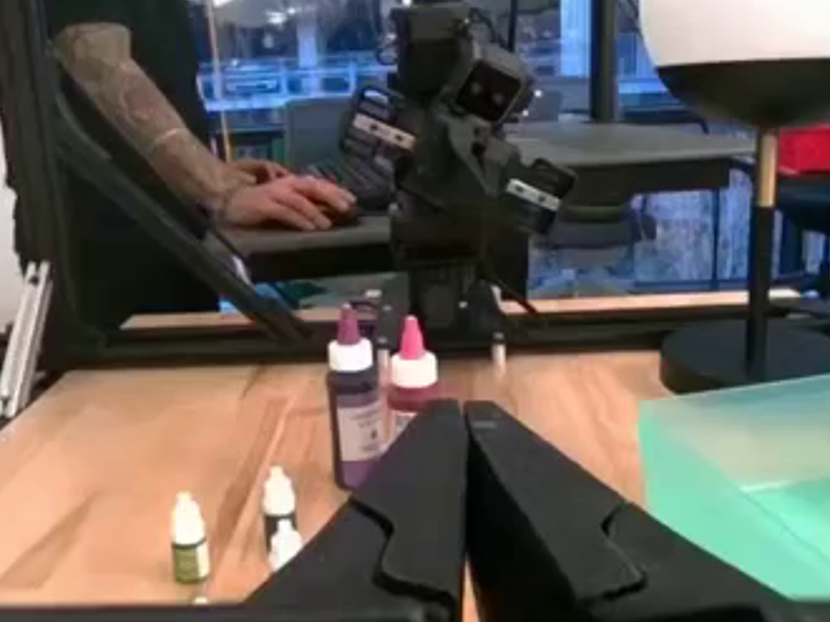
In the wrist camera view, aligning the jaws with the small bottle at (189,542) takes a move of 114 mm to the left and 221 mm down.
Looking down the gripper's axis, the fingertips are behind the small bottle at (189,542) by 262 mm.
